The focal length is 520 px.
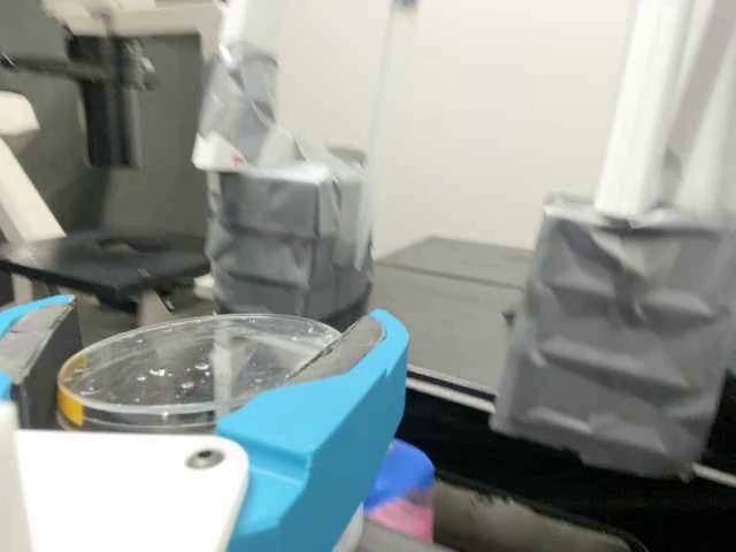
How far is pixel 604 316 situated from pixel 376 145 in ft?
0.520

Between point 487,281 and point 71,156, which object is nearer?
point 487,281

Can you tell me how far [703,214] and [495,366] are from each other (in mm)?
169

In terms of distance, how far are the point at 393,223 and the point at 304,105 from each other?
31.2 cm

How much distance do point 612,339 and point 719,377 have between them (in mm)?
47

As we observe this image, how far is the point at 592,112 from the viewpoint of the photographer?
0.809m

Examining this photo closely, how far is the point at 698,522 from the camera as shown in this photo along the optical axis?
0.453m

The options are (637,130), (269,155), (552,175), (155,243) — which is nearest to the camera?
(637,130)

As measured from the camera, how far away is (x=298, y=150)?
0.440 metres

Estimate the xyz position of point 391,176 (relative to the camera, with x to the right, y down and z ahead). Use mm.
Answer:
(45, -183, 962)

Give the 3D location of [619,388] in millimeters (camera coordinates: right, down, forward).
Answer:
(123, 55, 255)

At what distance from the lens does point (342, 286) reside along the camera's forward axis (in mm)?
434

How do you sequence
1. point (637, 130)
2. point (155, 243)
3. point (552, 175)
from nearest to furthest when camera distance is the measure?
1. point (637, 130)
2. point (155, 243)
3. point (552, 175)

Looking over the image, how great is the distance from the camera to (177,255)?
506mm

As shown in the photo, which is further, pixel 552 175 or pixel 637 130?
pixel 552 175

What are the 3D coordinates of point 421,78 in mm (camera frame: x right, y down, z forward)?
(94, -341, 902)

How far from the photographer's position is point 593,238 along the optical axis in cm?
23.9

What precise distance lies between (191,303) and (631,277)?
379mm

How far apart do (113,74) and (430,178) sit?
583 millimetres

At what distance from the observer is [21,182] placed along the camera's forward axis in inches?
21.28

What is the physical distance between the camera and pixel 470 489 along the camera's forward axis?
0.406 meters

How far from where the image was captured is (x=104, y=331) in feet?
1.559

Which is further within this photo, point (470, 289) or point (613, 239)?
point (470, 289)
